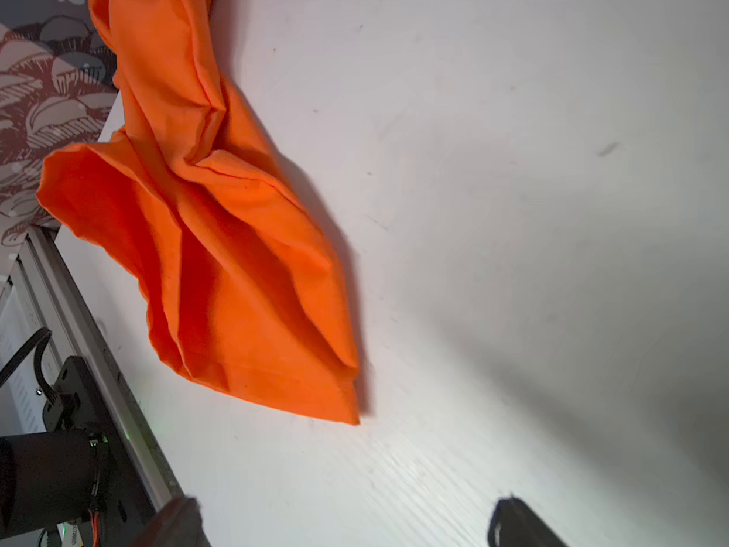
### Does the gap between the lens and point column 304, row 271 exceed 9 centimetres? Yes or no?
Yes.

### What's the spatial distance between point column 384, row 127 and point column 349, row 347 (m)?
Roughly 0.114 metres.

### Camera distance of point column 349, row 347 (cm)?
Roughly 19.9 centimetres.

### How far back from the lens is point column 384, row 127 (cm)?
Roughly 22.2 centimetres.

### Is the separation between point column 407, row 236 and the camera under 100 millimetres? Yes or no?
No.

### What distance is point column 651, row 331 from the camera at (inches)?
Roughly 5.8 inches.

